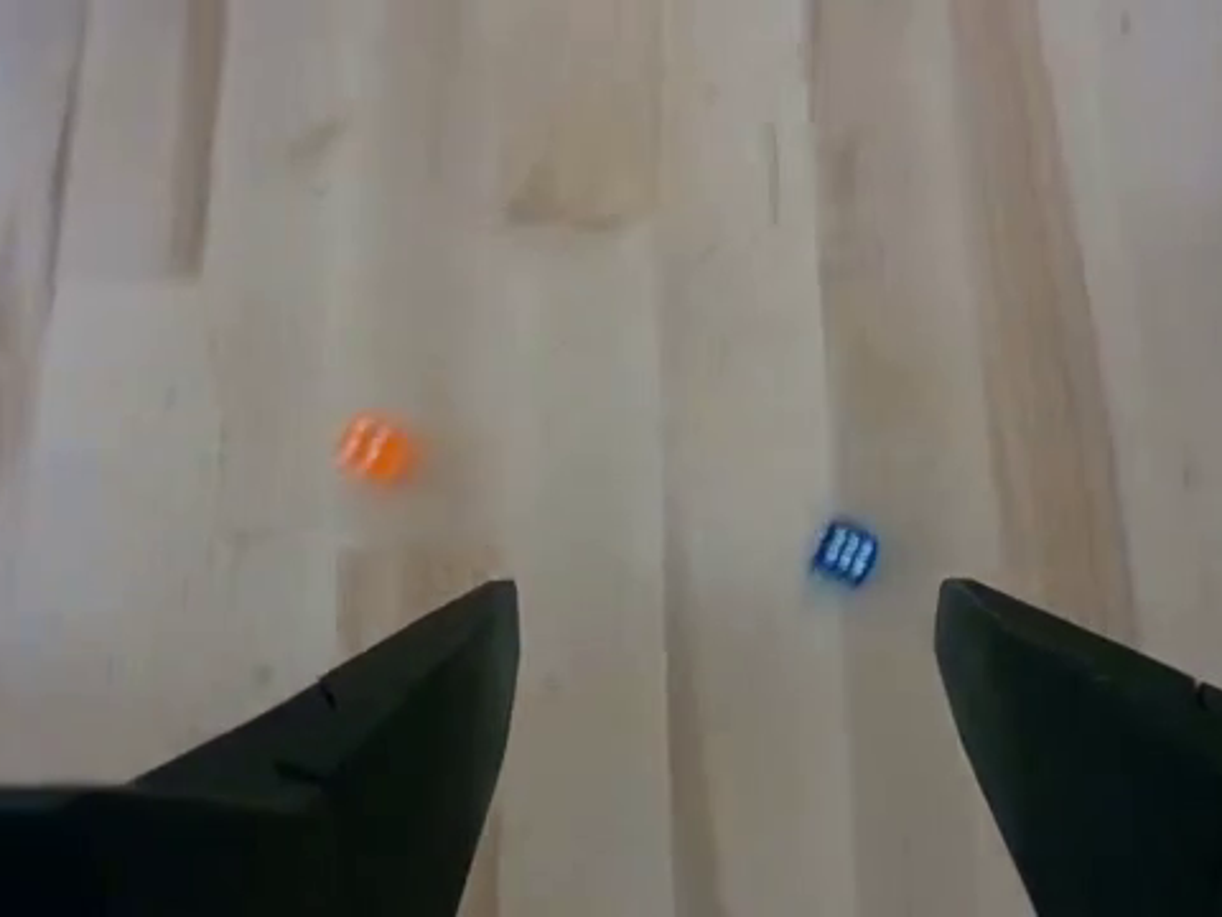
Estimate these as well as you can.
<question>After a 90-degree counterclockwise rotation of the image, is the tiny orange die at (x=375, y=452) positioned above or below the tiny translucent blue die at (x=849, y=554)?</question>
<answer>below</answer>
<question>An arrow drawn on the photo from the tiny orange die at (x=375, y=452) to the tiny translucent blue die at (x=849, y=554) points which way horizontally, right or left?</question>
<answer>right</answer>
